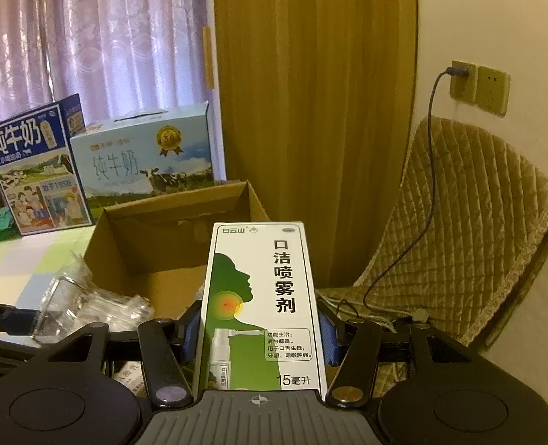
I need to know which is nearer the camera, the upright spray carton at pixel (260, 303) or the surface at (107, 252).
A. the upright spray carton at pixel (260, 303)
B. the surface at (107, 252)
A

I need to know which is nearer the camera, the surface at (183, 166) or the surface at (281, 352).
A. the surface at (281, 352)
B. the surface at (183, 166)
A

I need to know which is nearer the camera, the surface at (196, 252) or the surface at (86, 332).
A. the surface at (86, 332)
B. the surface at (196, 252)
A

